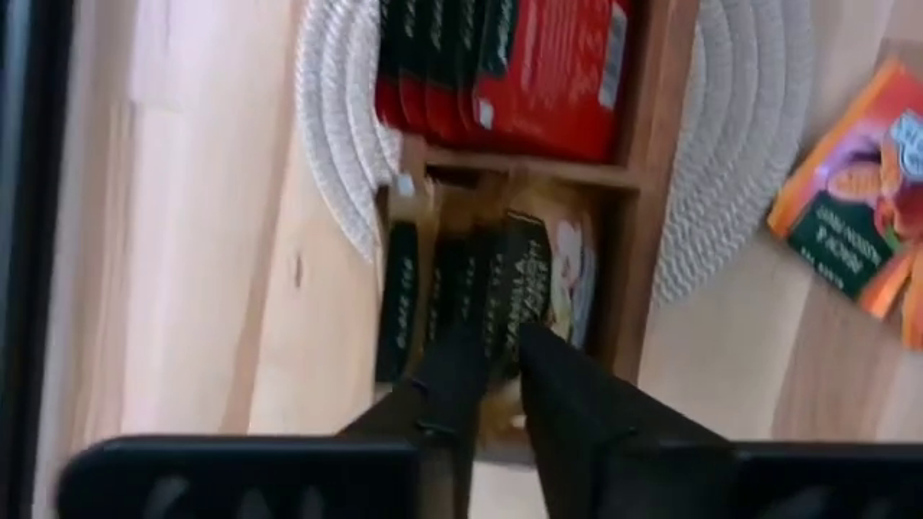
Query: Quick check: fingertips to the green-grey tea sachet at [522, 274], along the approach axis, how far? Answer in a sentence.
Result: Looking down the gripper's axis, the fingertips are behind the green-grey tea sachet at [522, 274] by 1.1 cm.
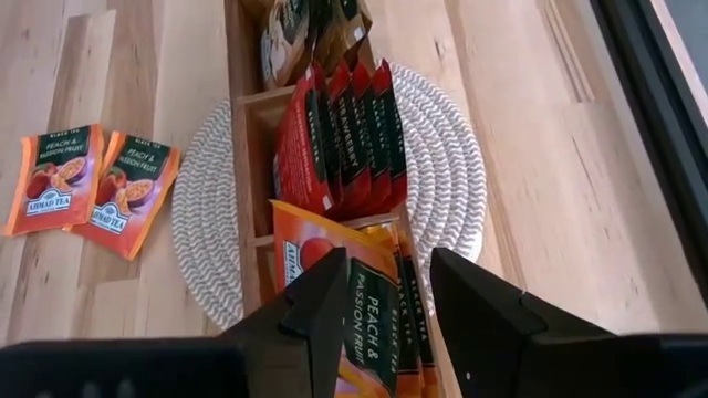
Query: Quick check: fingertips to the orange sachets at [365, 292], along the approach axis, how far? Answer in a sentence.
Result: Looking down the gripper's axis, the fingertips are behind the orange sachets at [365, 292] by 1.6 cm.
